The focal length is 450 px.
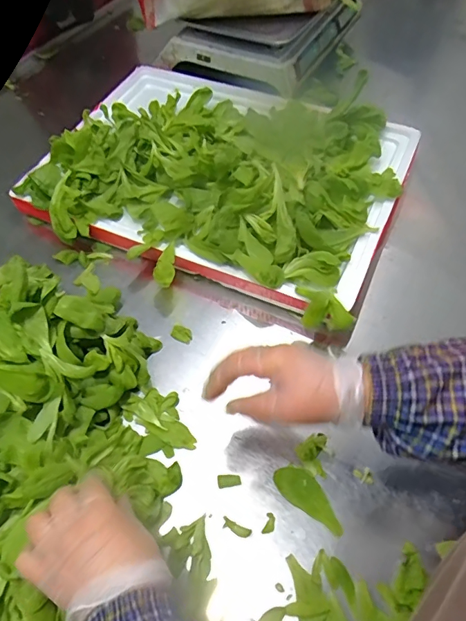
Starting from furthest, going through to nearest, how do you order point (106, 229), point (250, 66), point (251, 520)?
point (250, 66) > point (106, 229) > point (251, 520)

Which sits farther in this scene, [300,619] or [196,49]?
[196,49]

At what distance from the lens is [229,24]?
0.773m

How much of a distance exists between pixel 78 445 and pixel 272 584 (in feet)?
0.765

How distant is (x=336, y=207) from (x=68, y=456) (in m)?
0.437

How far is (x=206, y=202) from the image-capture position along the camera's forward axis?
64.0 cm

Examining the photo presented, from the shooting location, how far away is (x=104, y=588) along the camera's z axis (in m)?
0.314

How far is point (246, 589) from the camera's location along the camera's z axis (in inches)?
16.57

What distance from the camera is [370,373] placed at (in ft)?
1.165

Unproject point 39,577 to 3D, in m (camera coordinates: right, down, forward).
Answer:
(-0.147, 0.203, 0.338)

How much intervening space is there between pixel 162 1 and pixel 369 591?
2.994ft

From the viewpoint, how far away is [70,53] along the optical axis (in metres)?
1.034

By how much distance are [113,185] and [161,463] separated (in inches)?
16.13

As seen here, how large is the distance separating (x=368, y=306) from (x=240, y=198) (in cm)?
21.8

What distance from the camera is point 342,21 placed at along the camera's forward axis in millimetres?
841

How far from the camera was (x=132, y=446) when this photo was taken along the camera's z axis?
1.593 ft

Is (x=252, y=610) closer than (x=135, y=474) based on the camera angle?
Yes

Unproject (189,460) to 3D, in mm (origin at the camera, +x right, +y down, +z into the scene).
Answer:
(-47, 165, 490)

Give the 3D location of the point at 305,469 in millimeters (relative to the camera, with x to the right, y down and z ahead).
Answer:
(77, 169, 476)

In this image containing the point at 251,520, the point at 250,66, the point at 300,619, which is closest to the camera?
the point at 300,619

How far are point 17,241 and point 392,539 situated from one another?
0.651 metres

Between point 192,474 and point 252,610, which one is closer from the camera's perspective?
point 252,610

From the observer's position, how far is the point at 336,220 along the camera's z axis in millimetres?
597
